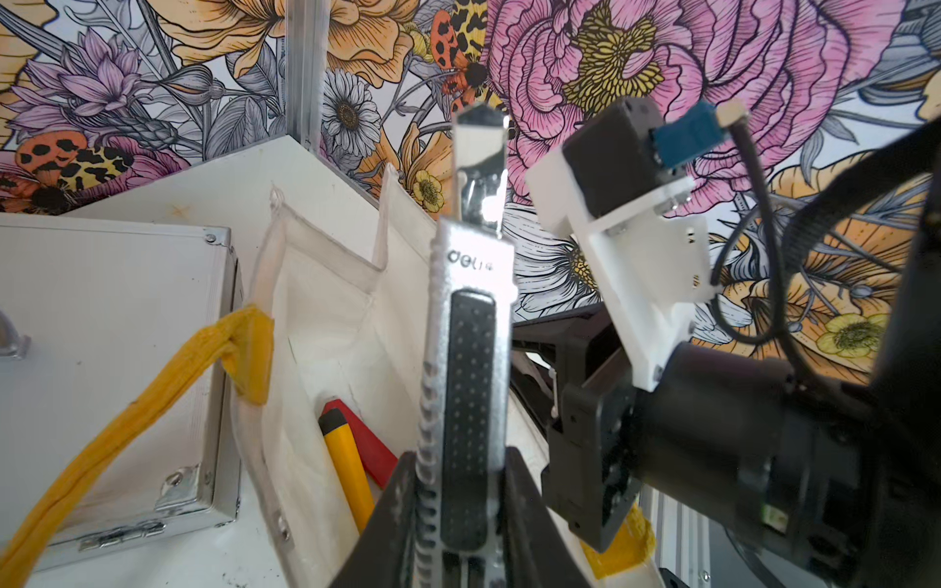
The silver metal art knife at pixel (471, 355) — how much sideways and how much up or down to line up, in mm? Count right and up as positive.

[+3, +38]

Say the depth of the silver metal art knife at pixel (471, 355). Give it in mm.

80

